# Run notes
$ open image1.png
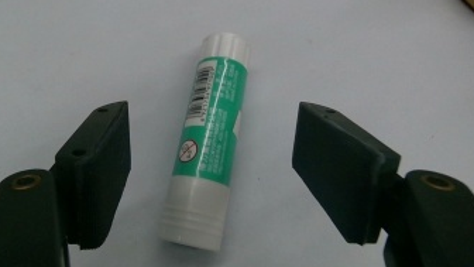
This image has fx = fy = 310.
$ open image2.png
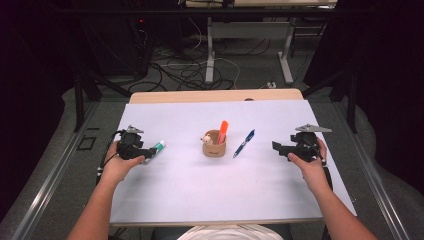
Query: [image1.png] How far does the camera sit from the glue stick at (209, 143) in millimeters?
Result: about 126 mm
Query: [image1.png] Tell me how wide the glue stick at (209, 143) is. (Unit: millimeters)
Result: about 23 mm
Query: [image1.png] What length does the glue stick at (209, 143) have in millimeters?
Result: about 94 mm
